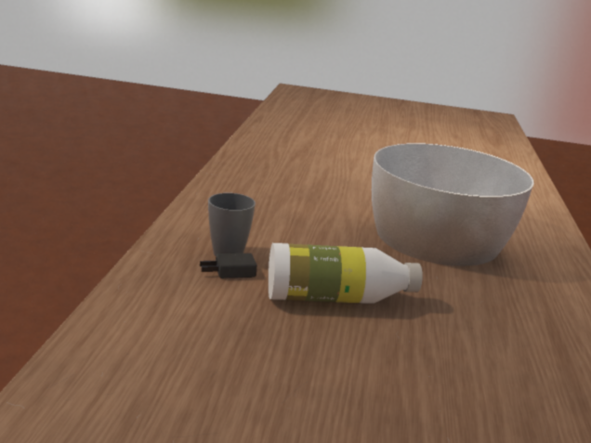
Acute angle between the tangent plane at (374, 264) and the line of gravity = 52 deg
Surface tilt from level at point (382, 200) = 82 deg
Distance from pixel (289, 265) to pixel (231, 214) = 105 mm
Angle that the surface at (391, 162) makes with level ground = 85 deg
